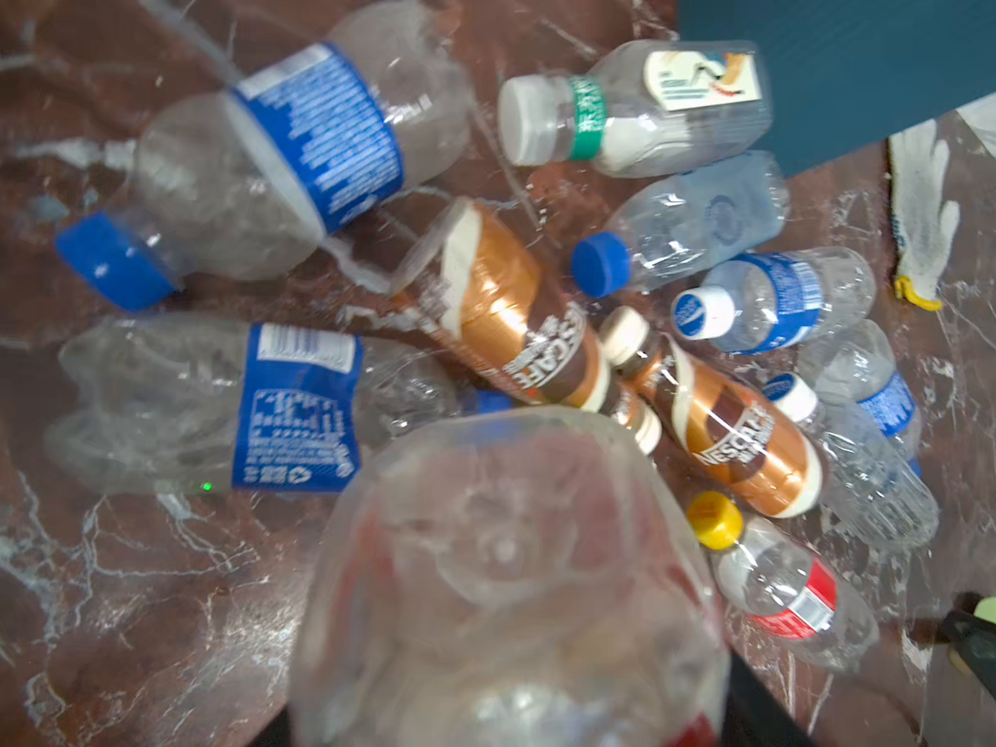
Hit the blue-capped bottle @ 271,159 from its right side, as seen in the image: would it move toward the picture's middle?
No.
Is the blue-capped bottle @ 271,159's center x pixel coordinate greater than the blue cap @ 105,255's?
Yes.
